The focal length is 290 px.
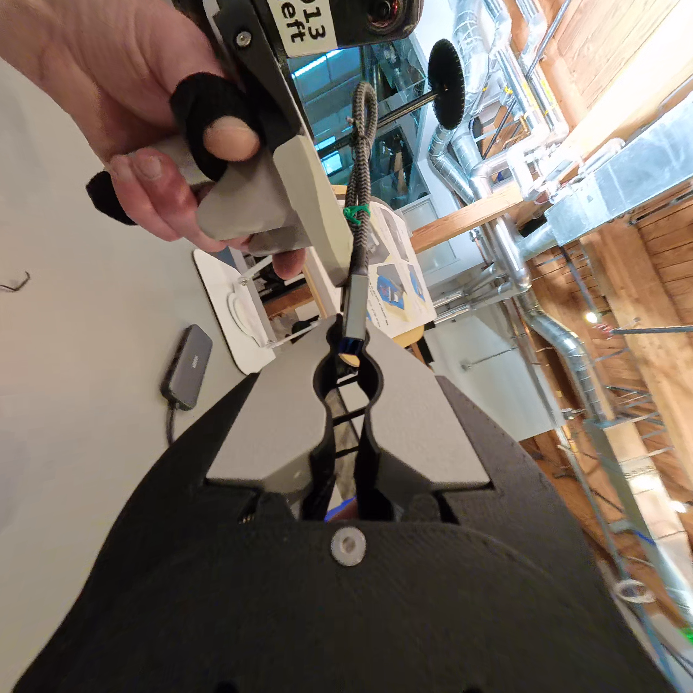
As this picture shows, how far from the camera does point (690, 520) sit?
3.304 meters

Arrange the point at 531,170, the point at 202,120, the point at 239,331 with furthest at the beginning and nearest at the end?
the point at 531,170 > the point at 239,331 > the point at 202,120

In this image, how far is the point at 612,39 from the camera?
7.204 ft

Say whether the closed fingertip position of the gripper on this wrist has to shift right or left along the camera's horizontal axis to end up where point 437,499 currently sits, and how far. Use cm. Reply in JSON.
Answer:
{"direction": "right", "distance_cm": 1.9}

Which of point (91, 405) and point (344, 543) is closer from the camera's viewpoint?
point (344, 543)

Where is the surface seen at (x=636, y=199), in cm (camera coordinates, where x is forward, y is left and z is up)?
(161.2, -160.6, 81.3)

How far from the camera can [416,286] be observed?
2.125ft

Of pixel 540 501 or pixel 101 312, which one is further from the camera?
pixel 101 312

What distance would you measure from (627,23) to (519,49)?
0.879 meters

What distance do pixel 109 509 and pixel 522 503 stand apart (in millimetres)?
264

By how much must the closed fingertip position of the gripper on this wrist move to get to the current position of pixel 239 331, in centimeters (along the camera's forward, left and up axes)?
(35.0, 18.5, 1.1)

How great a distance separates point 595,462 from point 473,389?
2.038 m

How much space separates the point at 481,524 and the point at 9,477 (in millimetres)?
245

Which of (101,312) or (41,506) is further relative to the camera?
(101,312)

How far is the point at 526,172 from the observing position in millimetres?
2378

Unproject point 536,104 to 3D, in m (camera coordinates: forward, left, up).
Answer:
(2.371, -1.550, 1.977)

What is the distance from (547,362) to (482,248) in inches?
70.37

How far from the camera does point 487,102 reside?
120.44 inches

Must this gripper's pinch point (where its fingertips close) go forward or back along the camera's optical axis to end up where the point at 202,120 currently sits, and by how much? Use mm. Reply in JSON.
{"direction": "back", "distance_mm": 42}

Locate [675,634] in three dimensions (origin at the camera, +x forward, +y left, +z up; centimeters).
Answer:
(417.2, -472.6, -413.6)

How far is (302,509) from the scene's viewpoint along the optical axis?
1.219 feet

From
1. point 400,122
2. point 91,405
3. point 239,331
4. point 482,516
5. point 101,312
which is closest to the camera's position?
point 482,516

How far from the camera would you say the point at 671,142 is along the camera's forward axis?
1.360 m

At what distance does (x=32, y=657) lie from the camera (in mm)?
146

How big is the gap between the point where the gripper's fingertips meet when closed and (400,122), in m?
4.924

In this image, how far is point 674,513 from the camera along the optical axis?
2.743 metres

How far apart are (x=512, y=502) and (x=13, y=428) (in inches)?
10.28
